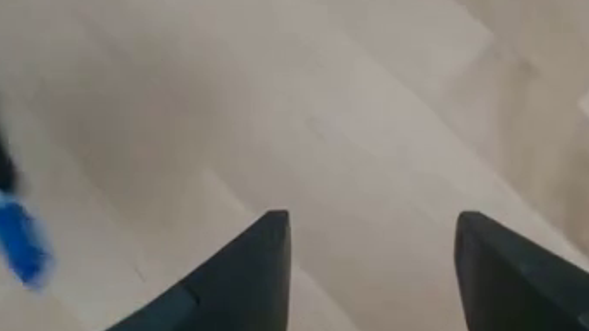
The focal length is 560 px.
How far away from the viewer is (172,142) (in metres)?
0.277

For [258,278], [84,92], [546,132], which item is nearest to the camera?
[258,278]

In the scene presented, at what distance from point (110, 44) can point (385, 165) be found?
154mm

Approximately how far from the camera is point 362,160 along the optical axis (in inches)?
10.33

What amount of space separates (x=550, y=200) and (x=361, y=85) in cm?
10.2

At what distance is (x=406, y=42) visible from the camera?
0.268 m

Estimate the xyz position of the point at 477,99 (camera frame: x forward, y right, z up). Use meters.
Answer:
(0.259, 0.086, 0.031)

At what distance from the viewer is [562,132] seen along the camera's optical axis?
0.251 meters

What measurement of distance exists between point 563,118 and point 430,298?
10.3cm

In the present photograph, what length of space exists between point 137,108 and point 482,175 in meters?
0.171

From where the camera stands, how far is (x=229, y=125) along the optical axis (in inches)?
10.80

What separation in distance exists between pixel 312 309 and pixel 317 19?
13.9 centimetres

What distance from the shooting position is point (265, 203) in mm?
266

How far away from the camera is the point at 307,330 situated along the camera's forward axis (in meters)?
0.254

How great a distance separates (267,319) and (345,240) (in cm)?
18.0

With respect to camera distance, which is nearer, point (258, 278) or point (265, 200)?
point (258, 278)

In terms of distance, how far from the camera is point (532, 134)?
0.253 metres

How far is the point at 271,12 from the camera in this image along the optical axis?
28.1 cm

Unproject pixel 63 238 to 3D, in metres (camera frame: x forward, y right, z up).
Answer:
(0.277, -0.112, -0.035)

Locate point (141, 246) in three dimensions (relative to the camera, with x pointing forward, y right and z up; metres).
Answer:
(0.271, -0.072, -0.038)

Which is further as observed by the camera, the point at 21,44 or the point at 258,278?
the point at 21,44

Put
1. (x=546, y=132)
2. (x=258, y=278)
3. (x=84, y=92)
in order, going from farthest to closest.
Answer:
(x=84, y=92), (x=546, y=132), (x=258, y=278)

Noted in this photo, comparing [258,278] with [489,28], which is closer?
[258,278]
